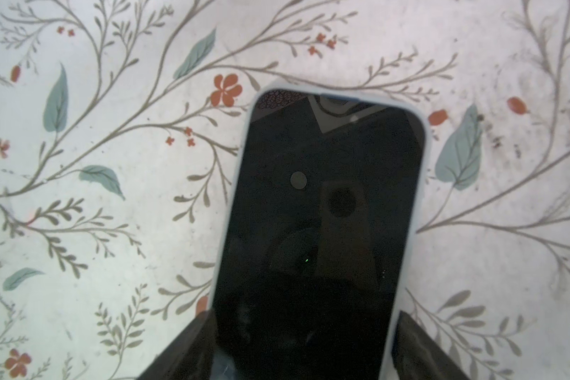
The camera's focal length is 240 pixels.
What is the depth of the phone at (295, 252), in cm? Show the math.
Actual size ≈ 7.6 cm
Edges: (222, 237), (403, 274)
Size in pixels = √((403 - 222)² + (274 - 237)²) = 185 px
Depth = focal length · actual size / size in pixels = 240 · 7.6 / 185 = 9.9 cm
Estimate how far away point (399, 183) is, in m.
0.094
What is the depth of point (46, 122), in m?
0.123
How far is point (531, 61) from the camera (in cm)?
9.7
